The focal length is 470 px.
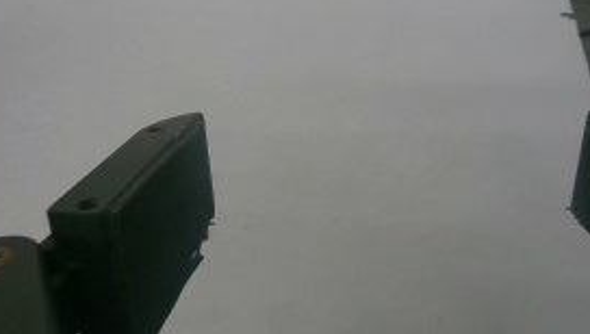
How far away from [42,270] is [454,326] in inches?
4.20

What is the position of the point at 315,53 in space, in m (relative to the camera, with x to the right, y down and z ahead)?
(0.009, -0.048, 0.196)

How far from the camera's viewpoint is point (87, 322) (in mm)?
75

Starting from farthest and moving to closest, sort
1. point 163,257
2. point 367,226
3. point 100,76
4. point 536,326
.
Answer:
point 100,76
point 367,226
point 536,326
point 163,257

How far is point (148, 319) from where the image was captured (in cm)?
7.8

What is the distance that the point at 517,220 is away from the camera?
0.144 metres

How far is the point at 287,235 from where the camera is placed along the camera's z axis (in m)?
0.156

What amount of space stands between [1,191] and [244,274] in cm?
9.9

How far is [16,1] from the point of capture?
0.810 feet

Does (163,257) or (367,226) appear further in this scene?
(367,226)

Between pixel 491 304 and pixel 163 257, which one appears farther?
pixel 491 304

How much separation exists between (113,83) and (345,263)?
12.5 centimetres

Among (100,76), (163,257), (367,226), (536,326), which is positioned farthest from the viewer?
(100,76)

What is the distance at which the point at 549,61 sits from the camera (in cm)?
17.3

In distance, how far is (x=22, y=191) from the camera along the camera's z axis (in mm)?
184

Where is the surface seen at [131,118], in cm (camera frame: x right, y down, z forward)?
(-6.3, -1.9, 19.3)

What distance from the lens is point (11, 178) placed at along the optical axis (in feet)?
0.618

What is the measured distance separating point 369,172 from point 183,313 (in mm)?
74

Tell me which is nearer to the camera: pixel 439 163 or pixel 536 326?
pixel 536 326

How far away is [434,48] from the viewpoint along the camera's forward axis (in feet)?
0.611

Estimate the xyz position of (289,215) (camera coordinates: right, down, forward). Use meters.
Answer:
(-0.001, 0.016, 0.159)

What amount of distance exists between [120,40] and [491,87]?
0.162 metres

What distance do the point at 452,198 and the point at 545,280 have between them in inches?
1.48
